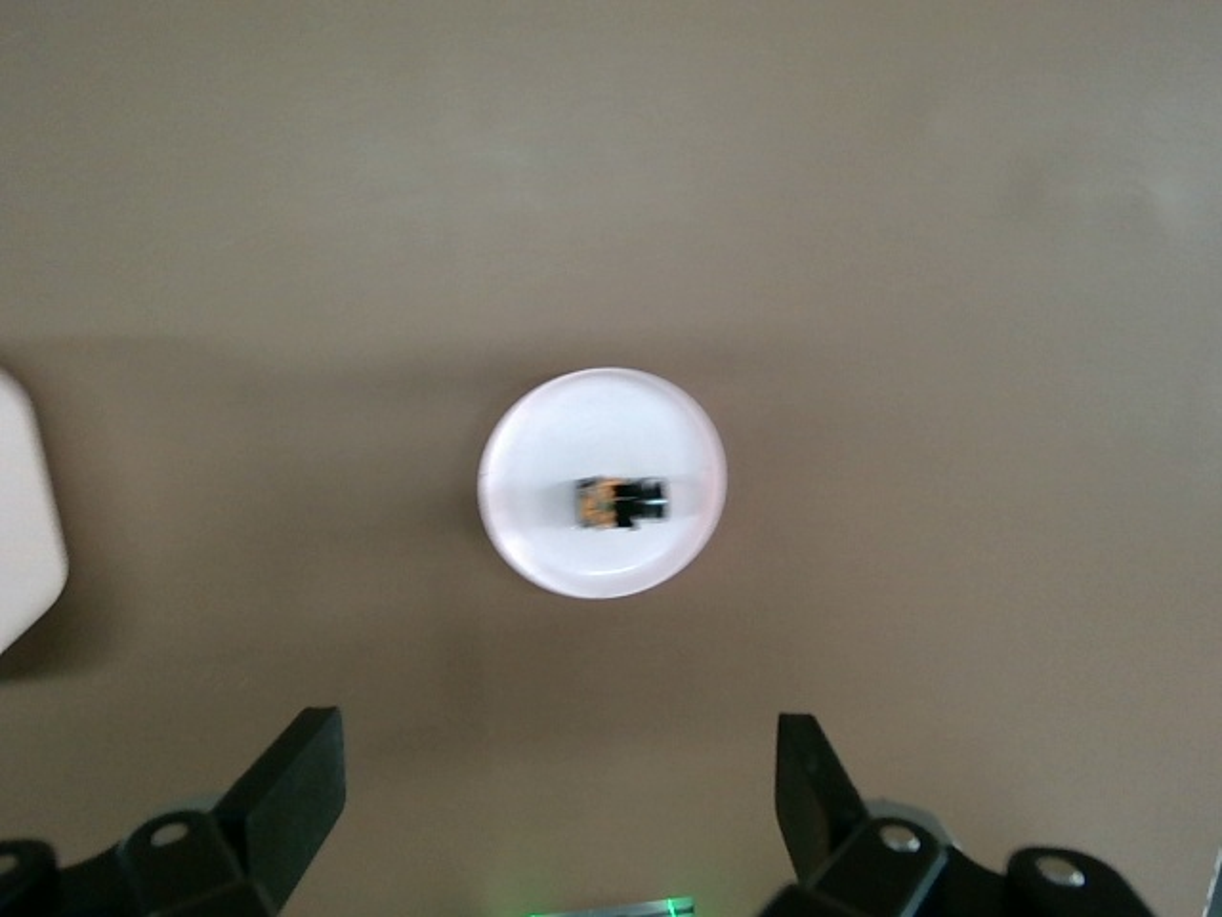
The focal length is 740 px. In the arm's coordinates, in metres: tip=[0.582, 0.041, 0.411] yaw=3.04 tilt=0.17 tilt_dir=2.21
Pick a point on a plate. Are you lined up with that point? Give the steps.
Plate: pixel (608, 421)
Spot straight below the gripper: (533, 413)
Gap right in the picture ~ 0.057 m
Gap up in the picture ~ -0.008 m
Picture right, in the arm's axes = (cos(yaw), sin(yaw)) = (cos(3.04), sin(3.04)) = (-0.995, 0.101)
Picture up, in the arm's axes = (-sin(yaw), cos(yaw)) = (-0.101, -0.995)
Move = gap right * picture right + gap up * picture up = 0.057 * (-0.995, 0.101) + (-0.008) * (-0.101, -0.995) = (-0.056, 0.014) m
Goal = tip + move = (0.582, 0.041) + (-0.056, 0.014) = (0.526, 0.055) m
Distance to move = sqrt((-0.056)**2 + 0.014**2) = 0.058 m
Lined up (within 0.02 m)? 0.058 >= 0.02, so no
